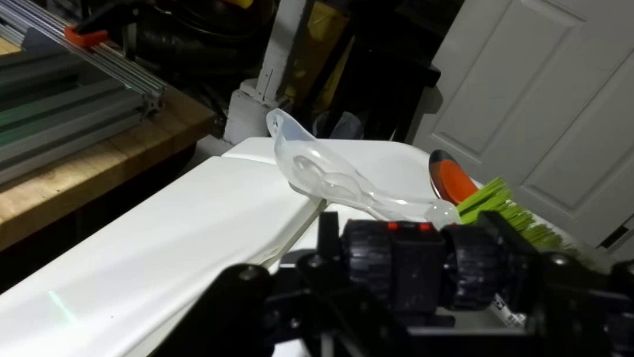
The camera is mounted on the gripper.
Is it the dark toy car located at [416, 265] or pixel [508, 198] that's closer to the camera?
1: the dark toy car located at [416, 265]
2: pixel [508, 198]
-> 1
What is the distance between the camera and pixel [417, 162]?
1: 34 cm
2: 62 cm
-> 1
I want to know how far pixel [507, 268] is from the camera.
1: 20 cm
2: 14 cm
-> 2
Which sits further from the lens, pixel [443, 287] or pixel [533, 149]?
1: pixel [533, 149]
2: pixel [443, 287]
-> 1
